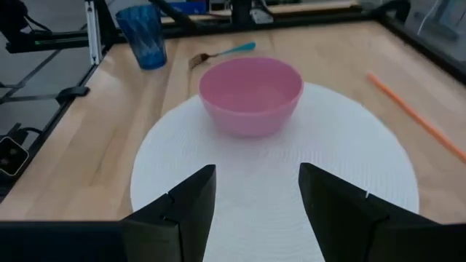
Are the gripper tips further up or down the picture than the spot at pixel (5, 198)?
Up

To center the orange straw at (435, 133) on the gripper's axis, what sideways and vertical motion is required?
Right 28.0 centimeters, down 6.4 centimeters

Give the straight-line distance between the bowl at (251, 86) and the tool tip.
30.7 centimeters

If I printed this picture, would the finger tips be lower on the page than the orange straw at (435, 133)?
Yes

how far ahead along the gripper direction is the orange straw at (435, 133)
21.9 centimeters

